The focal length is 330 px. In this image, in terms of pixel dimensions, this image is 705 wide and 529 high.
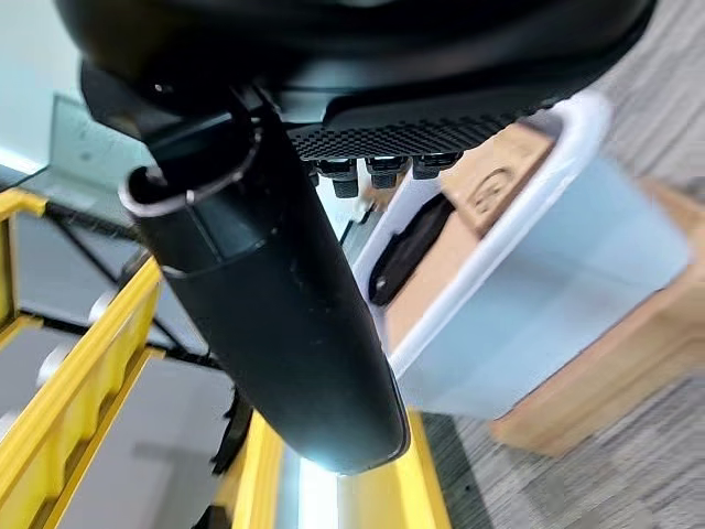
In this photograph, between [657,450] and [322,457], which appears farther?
[657,450]

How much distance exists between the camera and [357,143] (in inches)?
2.65

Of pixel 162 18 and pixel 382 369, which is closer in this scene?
pixel 162 18

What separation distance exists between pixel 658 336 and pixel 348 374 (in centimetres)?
60.1

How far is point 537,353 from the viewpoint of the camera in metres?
0.489

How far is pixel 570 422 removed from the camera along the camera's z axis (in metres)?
0.565

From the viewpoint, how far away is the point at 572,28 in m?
0.043

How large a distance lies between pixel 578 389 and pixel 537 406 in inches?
2.71

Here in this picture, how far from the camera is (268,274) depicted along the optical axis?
5.5 centimetres

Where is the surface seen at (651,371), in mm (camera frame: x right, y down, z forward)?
(456, 150, 502)

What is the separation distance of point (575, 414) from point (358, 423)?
2.109 ft

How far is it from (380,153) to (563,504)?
0.833m

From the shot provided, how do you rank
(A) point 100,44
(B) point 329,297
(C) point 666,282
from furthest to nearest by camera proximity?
(C) point 666,282 → (B) point 329,297 → (A) point 100,44

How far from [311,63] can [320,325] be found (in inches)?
1.61

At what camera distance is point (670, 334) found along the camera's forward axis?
468 millimetres

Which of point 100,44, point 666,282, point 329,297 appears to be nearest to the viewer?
point 100,44

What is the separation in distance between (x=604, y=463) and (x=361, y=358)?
2.503ft

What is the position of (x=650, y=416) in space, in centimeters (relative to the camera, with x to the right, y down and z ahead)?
(49.6, 23.7, 54.6)

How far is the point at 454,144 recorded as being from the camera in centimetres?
7.0

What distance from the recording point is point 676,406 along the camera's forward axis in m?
0.517

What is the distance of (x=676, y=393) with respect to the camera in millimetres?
523

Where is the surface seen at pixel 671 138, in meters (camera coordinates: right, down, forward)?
(0.654, -0.276, 0.672)
